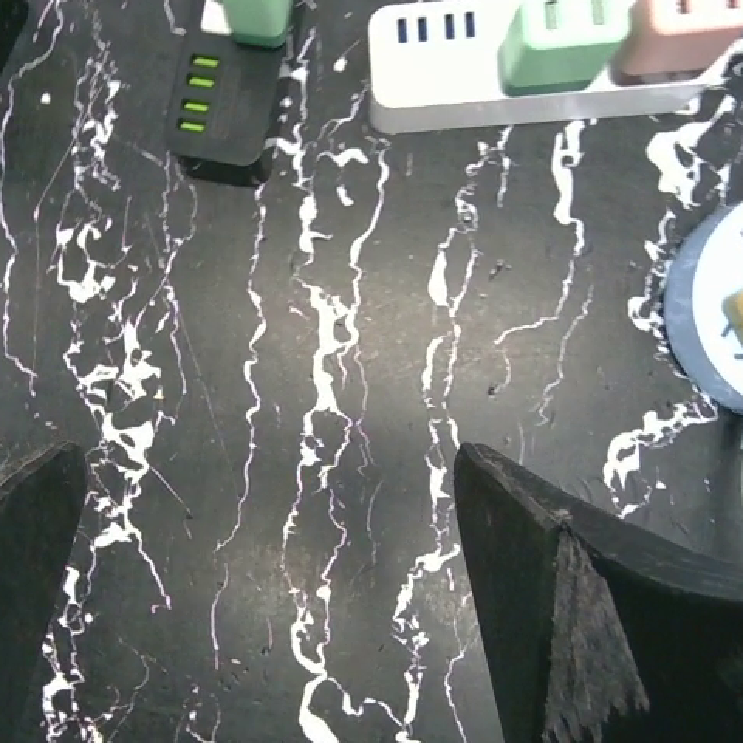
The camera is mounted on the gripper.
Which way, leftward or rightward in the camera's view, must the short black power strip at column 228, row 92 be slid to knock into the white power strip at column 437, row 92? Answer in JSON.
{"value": "rightward"}

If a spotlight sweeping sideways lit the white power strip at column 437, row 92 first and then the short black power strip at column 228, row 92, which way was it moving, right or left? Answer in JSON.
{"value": "left"}

